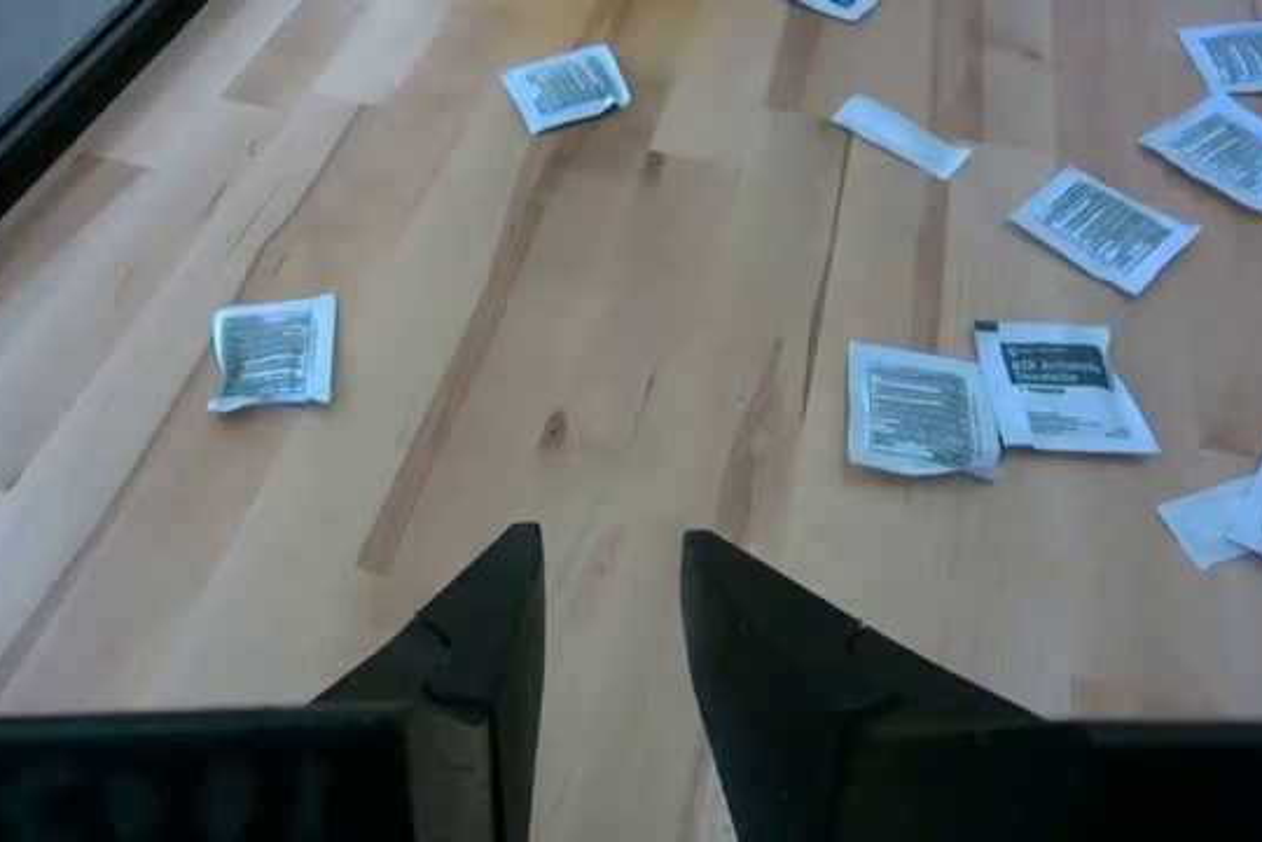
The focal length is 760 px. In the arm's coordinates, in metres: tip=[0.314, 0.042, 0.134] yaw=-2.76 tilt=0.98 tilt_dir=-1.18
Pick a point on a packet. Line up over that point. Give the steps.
Packet: at (1062, 398)
Going straight down, the gripper lands at: (597, 762)
Error right in the image ≈ 0.169 m
Error up in the image ≈ 0.114 m
Image right, in the arm's axes = (cos(yaw), sin(yaw)) = (cos(-2.76), sin(-2.76)) = (-0.928, -0.372)
Image up, in the arm's axes = (-sin(yaw), cos(yaw)) = (0.372, -0.928)
Move = error right · image right + error up · image up = 0.169 · (-0.928, -0.372) + 0.114 · (0.372, -0.928) = (-0.114, -0.169) m
Goal = tip + move = (0.314, 0.042) + (-0.114, -0.169) = (0.200, -0.127) m
Distance to move = √((-0.114)² + (-0.169)²) = 0.204 m
Already lined up (within 0.02 m)? 0.204 ≥ 0.02, so no
